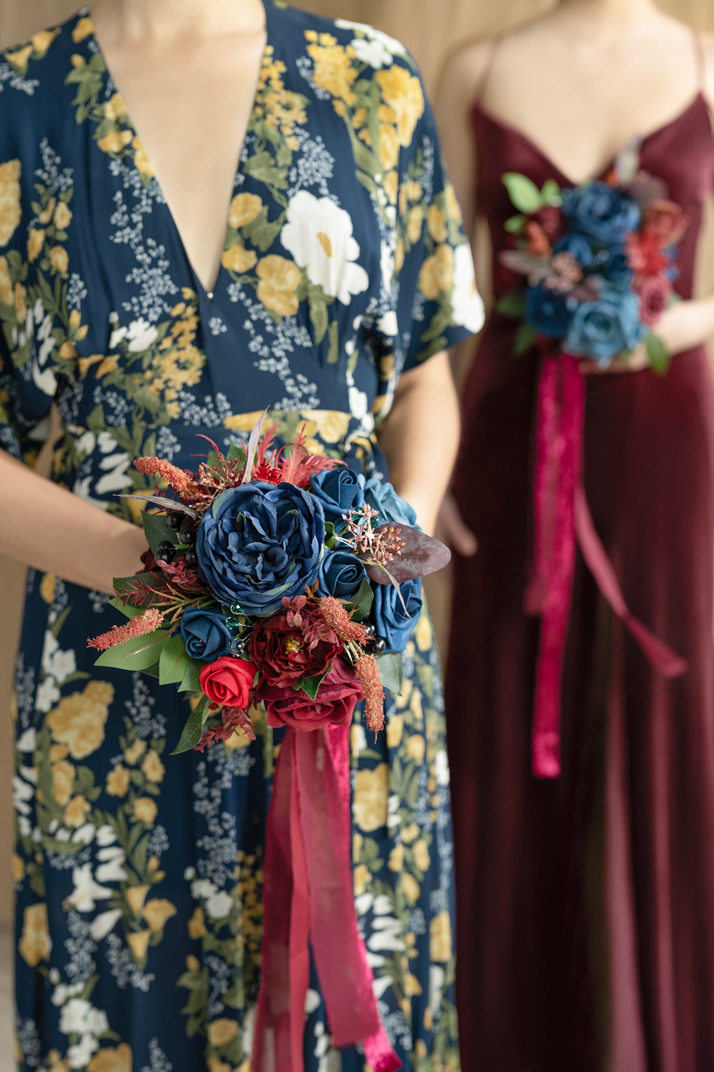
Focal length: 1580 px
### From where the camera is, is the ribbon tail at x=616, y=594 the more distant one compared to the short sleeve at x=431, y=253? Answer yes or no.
Yes.

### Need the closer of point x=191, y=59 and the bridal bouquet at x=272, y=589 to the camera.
The bridal bouquet at x=272, y=589.

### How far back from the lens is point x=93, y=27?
Approx. 1.43 m.

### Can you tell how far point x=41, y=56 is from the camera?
Approx. 1.42 m.

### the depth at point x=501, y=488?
Approx. 1.89 m.

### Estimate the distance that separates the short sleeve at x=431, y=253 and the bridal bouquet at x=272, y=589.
Approx. 0.48 m.

